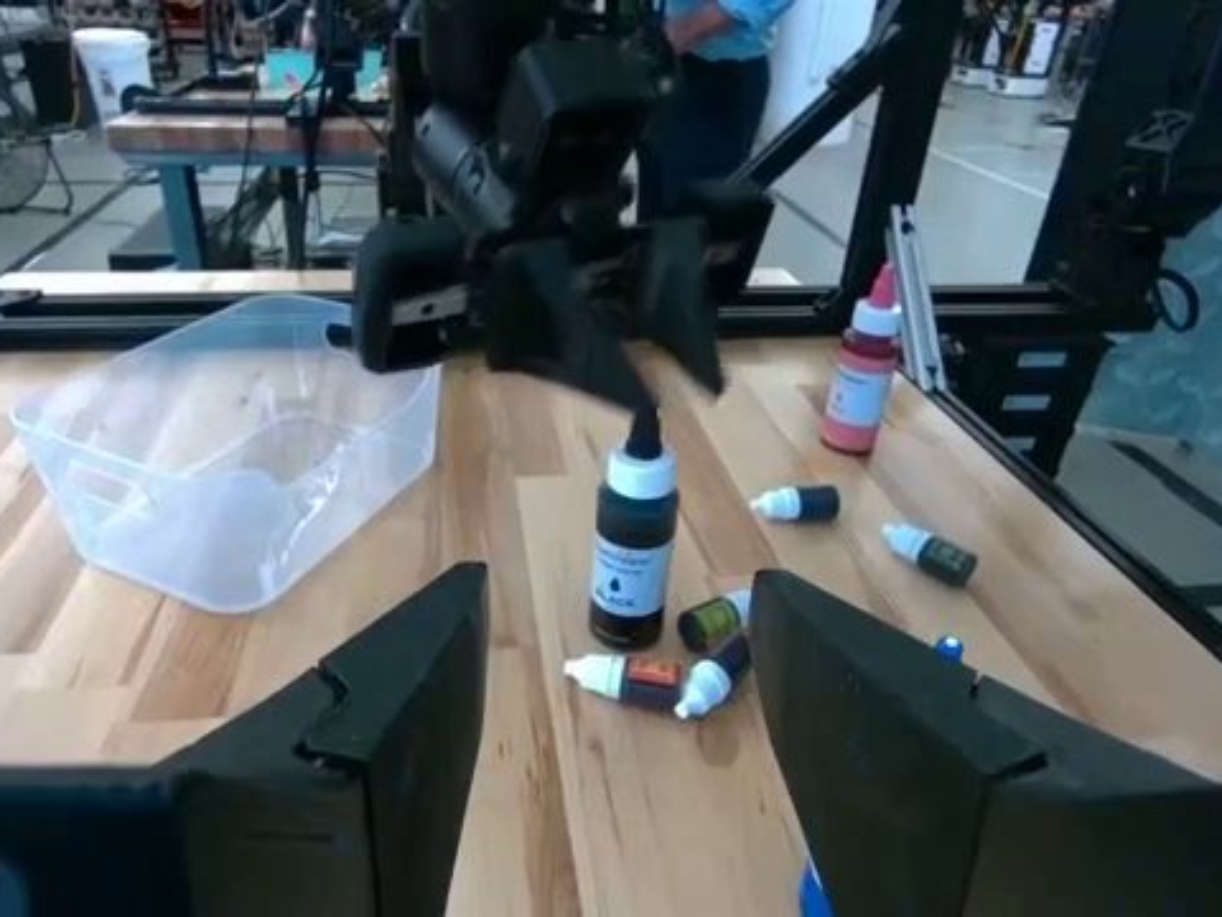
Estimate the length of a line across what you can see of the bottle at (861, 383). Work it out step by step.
Real size ≈ 11.9 cm
Opposite edges: (845, 452), (890, 269)
Size in the image = sqrt((890 - 845)^2 + (452 - 269)^2) = 188 px
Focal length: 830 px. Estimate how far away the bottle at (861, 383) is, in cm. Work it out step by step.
Depth = focal length * real size / size in the image = 830 * 11.9 / 188 = 52.5 cm
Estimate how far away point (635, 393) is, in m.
0.306
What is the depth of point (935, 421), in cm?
59.4
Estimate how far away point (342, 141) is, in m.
1.596
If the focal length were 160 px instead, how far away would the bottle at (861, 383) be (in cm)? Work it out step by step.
Depth = focal length * real size / size in the image = 160 * 11.9 / 188 = 10.1 cm
